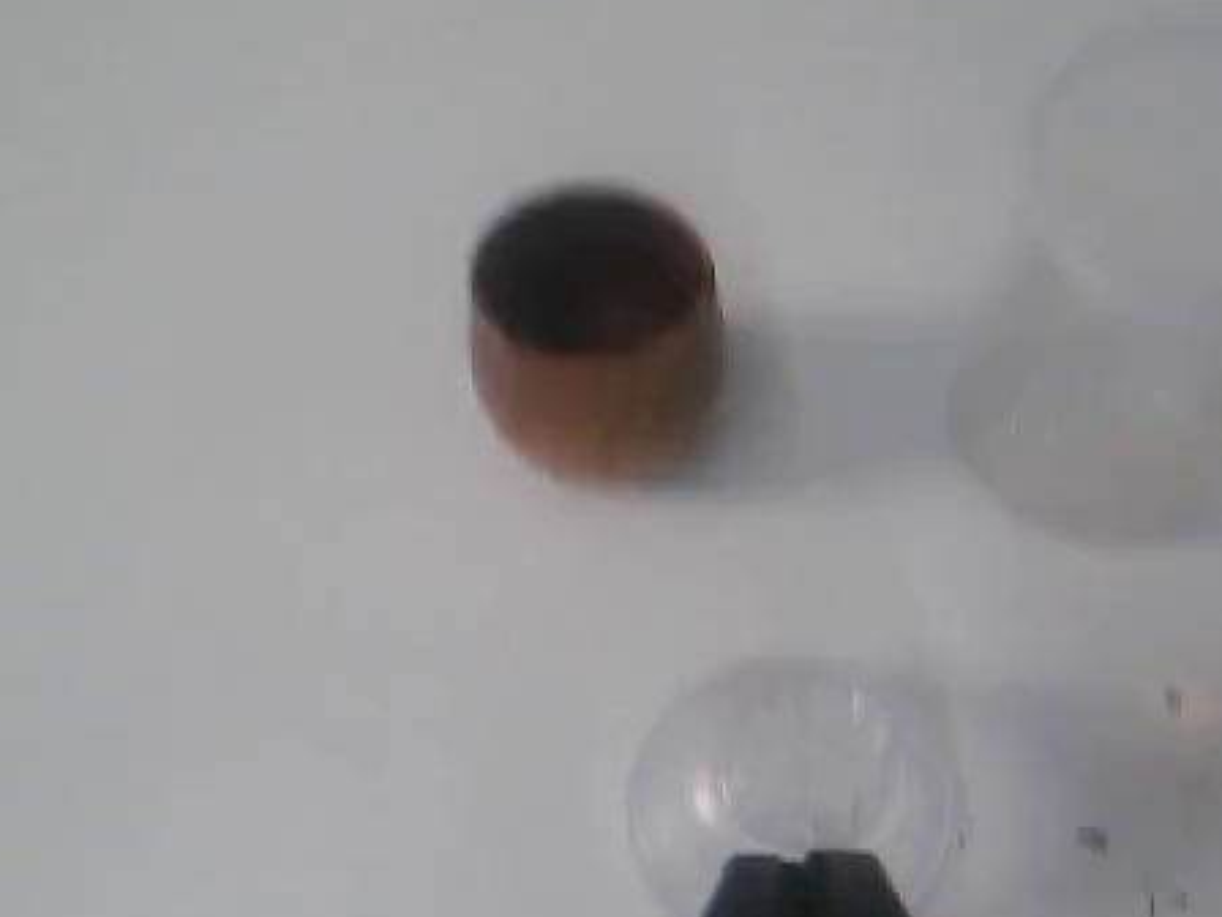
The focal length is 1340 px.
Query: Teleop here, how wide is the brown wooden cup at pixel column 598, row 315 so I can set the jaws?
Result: 6.6 cm
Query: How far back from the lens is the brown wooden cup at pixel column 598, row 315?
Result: 38.8 cm
